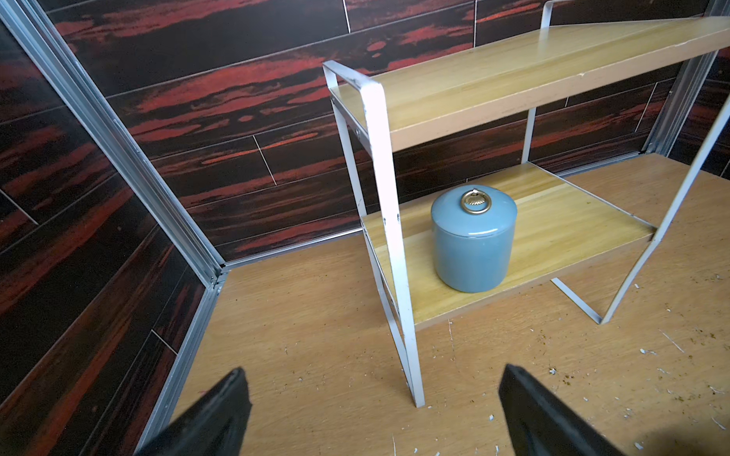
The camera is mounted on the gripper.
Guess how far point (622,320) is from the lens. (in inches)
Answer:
About 14.2 in.
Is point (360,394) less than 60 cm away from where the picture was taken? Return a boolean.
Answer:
True
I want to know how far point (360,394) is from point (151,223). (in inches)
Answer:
~19.9 in
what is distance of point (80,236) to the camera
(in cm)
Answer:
About 40.9 cm.
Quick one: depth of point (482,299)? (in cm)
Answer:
Roughly 25.5 cm.
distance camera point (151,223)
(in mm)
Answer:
534 mm.
